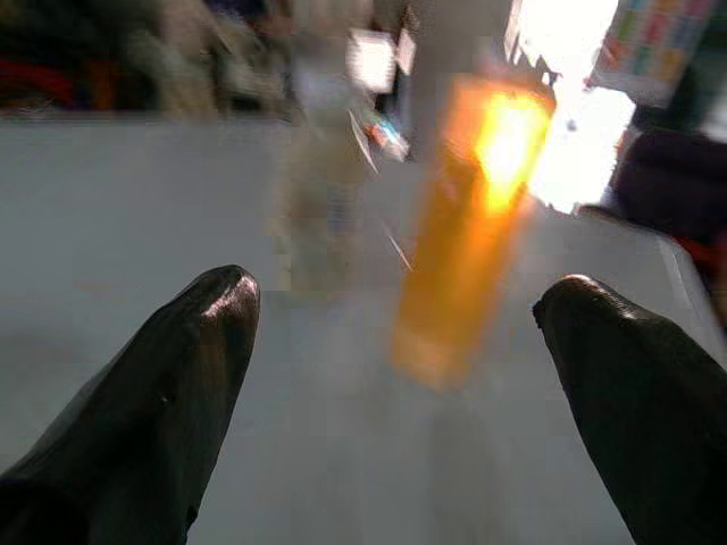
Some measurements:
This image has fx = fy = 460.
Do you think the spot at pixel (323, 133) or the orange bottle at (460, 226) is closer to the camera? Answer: The orange bottle at (460, 226).
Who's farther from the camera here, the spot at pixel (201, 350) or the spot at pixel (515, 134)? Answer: The spot at pixel (515, 134).
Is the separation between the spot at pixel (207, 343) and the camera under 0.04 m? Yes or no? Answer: No.
